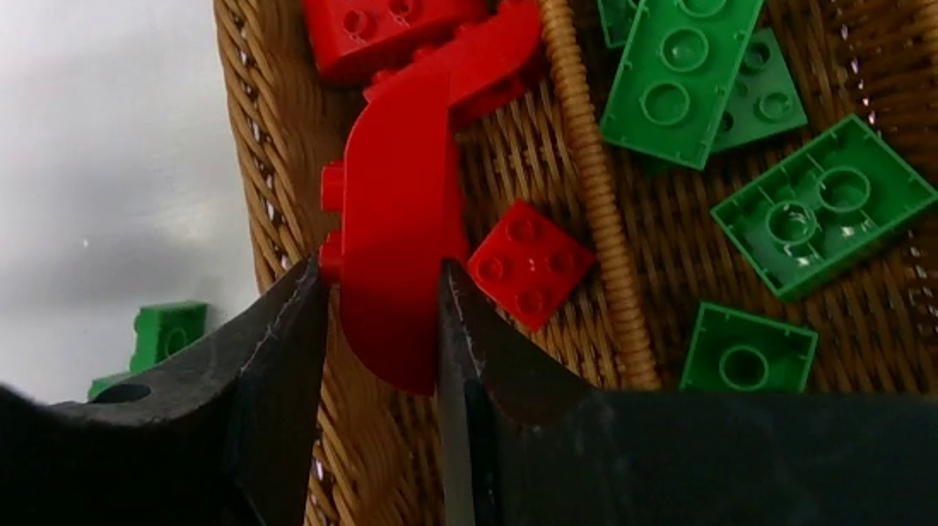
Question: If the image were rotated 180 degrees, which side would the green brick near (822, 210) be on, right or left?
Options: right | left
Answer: left

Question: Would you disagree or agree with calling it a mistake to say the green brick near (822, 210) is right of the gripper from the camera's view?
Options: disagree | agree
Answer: disagree

